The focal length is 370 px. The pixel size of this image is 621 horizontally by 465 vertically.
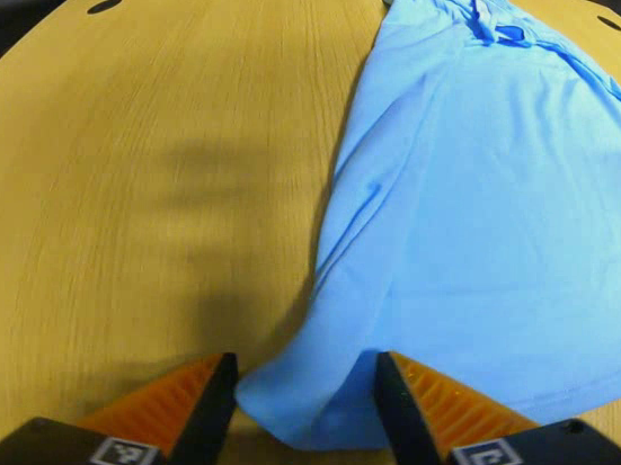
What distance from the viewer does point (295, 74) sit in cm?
22.8

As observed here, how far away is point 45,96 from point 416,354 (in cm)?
35.5

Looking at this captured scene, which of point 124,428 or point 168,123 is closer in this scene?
point 124,428

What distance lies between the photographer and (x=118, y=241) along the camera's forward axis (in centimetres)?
16.6

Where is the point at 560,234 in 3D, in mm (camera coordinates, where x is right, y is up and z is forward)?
(134, -4, 160)

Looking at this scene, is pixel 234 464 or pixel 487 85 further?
pixel 487 85

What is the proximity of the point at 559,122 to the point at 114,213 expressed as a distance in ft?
0.96

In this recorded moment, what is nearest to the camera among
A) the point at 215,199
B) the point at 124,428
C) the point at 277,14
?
the point at 124,428

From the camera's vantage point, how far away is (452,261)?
15.6cm

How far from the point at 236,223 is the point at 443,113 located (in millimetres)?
144

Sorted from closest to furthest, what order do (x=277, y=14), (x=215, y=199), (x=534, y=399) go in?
1. (x=534, y=399)
2. (x=215, y=199)
3. (x=277, y=14)

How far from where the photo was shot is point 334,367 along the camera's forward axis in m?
0.13

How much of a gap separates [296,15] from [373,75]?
0.14 m

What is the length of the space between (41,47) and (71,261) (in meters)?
0.37

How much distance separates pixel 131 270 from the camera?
0.16 meters

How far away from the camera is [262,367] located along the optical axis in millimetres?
132

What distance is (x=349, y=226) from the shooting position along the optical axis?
163mm

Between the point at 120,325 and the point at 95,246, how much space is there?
52 millimetres

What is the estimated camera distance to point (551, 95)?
0.21m

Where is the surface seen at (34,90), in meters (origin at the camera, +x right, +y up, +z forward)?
(-0.267, 0.148, 0.245)

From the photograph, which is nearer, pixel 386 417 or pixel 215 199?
pixel 386 417

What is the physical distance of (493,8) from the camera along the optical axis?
0.26 m

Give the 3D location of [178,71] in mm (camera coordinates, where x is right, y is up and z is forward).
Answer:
(-102, 138, 237)
